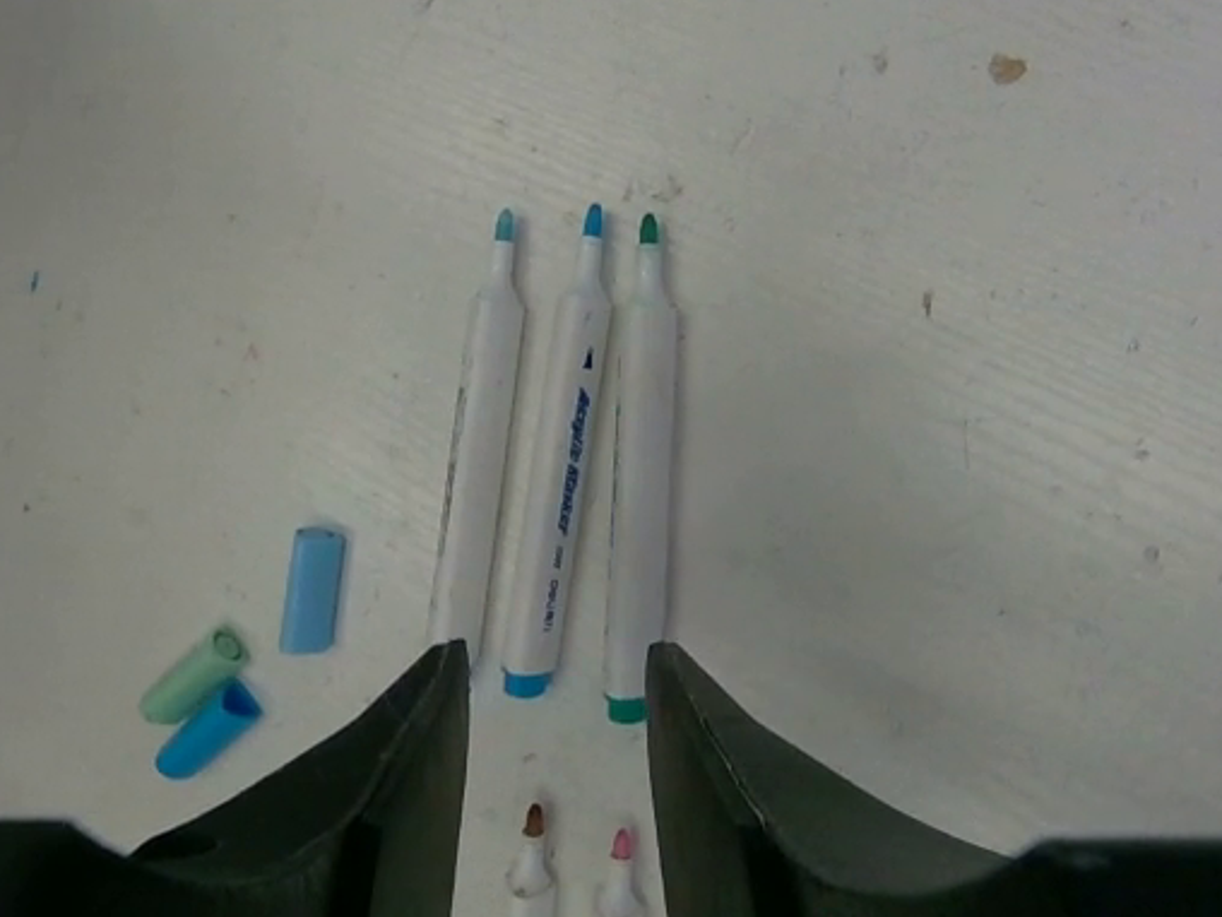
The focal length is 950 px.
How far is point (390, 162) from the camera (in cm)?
22.7
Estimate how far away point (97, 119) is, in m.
0.251
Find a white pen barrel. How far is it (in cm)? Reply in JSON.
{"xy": [487, 386], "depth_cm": 21.6}
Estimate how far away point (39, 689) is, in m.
0.274
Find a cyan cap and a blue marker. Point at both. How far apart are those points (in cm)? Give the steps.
Cyan cap: at (232, 711), depth: about 24.5 cm
Blue marker: at (578, 350), depth: about 20.8 cm
Gap across the image: about 12.6 cm
Depth gap = 24.5 - 20.8 = 3.7 cm
Straight-line distance = sqrt(gap across the image^2 + depth gap^2) = sqrt(12.6^2 + 3.7^2) = 13.1 cm
